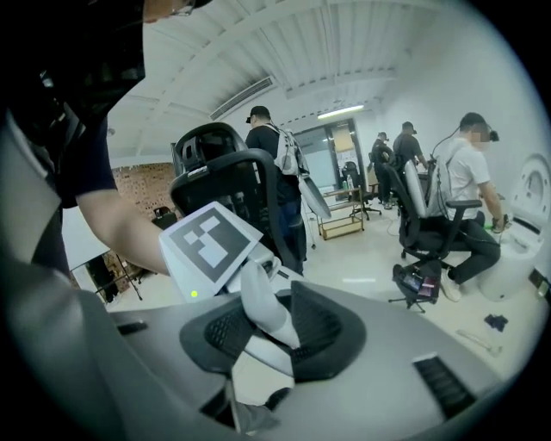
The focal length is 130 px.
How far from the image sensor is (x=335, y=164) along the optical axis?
3922mm

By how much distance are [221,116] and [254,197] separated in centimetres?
262.0

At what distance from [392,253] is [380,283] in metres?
0.513

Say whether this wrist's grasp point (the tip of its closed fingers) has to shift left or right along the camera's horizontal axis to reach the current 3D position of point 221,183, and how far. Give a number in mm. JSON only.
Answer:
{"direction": "left", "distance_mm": 199}

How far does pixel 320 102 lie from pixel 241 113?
2.152 meters

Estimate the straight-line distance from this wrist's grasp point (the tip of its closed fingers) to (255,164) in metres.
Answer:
0.414

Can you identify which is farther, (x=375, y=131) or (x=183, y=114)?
(x=375, y=131)

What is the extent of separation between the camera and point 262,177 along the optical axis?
460 millimetres

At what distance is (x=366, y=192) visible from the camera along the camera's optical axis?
2178 millimetres

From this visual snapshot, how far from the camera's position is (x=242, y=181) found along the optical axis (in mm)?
472

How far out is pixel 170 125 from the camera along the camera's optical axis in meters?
1.934

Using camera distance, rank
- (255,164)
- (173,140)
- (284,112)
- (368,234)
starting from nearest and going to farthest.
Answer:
1. (255,164)
2. (368,234)
3. (173,140)
4. (284,112)

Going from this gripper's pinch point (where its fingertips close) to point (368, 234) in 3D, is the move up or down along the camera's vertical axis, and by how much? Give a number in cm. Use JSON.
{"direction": "down", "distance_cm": 18.8}

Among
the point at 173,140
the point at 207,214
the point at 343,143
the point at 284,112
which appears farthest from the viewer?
the point at 343,143

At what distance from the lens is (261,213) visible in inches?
21.11

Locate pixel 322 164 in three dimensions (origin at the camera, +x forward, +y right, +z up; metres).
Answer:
(4.079, 1.624, 1.851)

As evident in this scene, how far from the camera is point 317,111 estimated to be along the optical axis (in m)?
3.159

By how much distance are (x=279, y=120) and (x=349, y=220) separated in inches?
135.87

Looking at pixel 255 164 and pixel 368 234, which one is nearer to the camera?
pixel 255 164

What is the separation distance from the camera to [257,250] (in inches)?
4.99

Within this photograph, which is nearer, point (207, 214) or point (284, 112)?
point (207, 214)

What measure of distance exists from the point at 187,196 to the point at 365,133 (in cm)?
470.1

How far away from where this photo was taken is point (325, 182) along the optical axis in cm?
423.0

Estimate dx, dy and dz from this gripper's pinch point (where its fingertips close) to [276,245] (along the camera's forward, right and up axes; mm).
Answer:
(499, 17, -77)

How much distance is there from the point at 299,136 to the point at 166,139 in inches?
155.88

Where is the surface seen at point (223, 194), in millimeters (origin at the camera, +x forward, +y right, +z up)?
(504, -209, 99)

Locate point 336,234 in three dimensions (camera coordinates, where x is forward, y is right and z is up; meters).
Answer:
(1.867, 0.941, -0.249)
